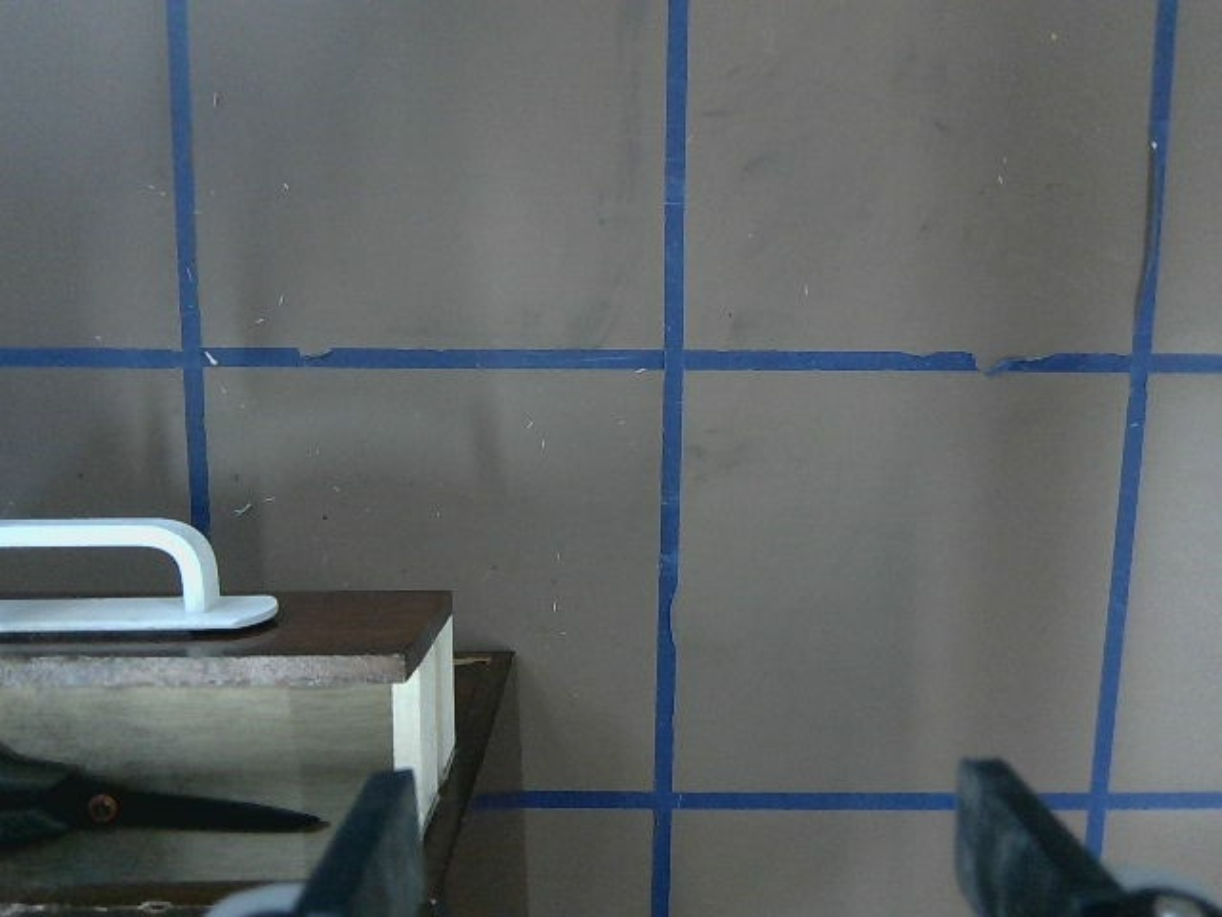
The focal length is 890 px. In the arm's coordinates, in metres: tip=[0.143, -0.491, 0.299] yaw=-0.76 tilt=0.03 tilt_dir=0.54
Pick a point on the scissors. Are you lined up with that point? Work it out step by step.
Scissors: pixel (48, 797)
Going straight down, the gripper lands at: (639, 527)
Offset right in the image: about -0.235 m
Offset up in the image: about -0.082 m
Image right, in the arm's axes = (cos(yaw), sin(yaw)) = (cos(-0.76), sin(-0.76)) = (0.725, -0.689)
Image up, in the arm's axes = (-sin(yaw), cos(yaw)) = (0.689, 0.725)
Move = offset right * image right + offset up * image up = -0.235 * (0.725, -0.689) + (-0.082) * (0.689, 0.725) = (-0.227, 0.102) m
Goal = tip + move = (0.143, -0.491) + (-0.227, 0.102) = (-0.084, -0.389) m
Length of the move = sqrt((-0.227)^2 + 0.102^2) = 0.249 m
Lined up (within 0.02 m)? 0.249 >= 0.02, so no
